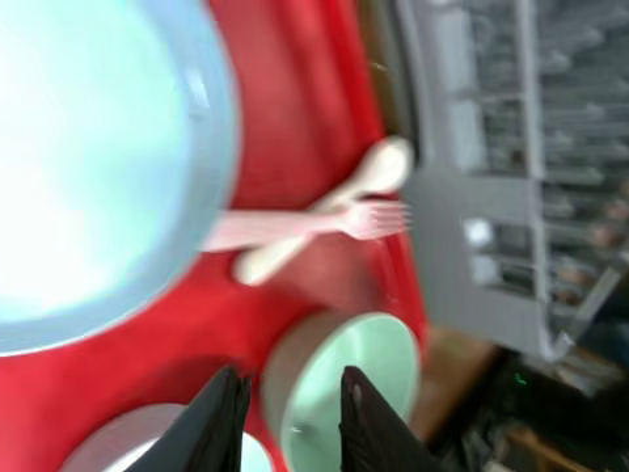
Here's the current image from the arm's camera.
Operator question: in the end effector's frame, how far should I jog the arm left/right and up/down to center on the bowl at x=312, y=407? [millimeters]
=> Right: 14 millimeters, down: 173 millimeters.
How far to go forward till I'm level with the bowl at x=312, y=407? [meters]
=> 0.151 meters.
